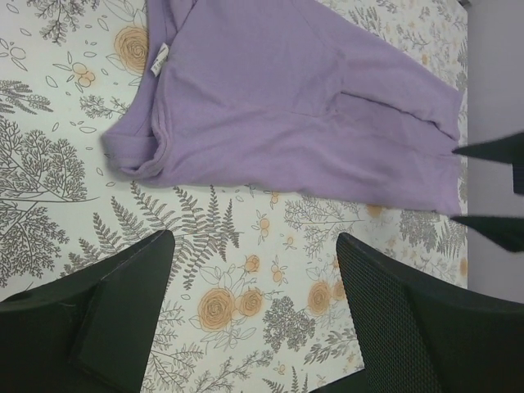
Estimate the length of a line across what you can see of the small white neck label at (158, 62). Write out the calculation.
Real span ≈ 2.7 cm
Endpoints: (153, 74), (167, 45)
Apparent span = √((167 - 153)² + (74 - 45)²) = 32 px
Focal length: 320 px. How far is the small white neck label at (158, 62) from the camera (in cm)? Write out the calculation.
Distance = focal length × real span / apparent span = 320 × 2.7 / 32 = 27.0 cm
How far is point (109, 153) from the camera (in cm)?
24.7
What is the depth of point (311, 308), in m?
0.382
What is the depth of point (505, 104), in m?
0.687
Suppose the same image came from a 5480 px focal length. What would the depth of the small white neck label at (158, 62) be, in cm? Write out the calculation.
Distance = focal length × real span / apparent span = 5480 × 2.7 / 32 = 462.4 cm
